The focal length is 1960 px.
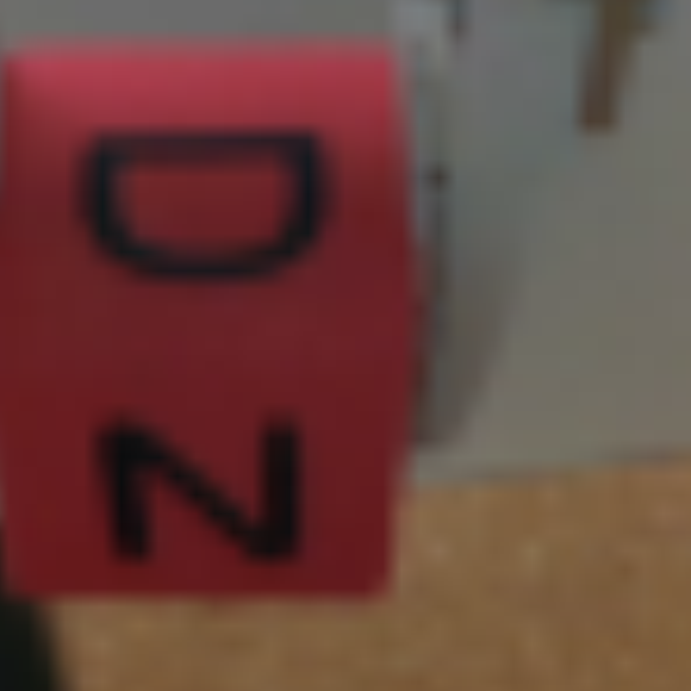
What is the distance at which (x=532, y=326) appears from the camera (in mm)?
515

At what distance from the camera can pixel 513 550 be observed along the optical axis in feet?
1.740

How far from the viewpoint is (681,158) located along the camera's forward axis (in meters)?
0.493

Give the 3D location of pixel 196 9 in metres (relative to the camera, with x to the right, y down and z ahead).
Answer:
(-0.033, -0.075, 0.434)

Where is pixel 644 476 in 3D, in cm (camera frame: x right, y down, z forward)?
(8.4, 3.7, 55.6)

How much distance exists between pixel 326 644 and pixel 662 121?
15.6cm

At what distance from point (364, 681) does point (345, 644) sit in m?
0.013

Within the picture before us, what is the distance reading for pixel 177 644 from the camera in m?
0.496

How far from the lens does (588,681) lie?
0.498 m

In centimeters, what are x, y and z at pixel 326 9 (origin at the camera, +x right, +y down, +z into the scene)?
(-0.4, -7.6, 44.0)

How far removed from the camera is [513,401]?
20.85 inches

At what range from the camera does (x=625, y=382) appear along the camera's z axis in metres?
0.536

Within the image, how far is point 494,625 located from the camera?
51.0cm

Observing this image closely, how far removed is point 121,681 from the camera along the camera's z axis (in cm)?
48.5
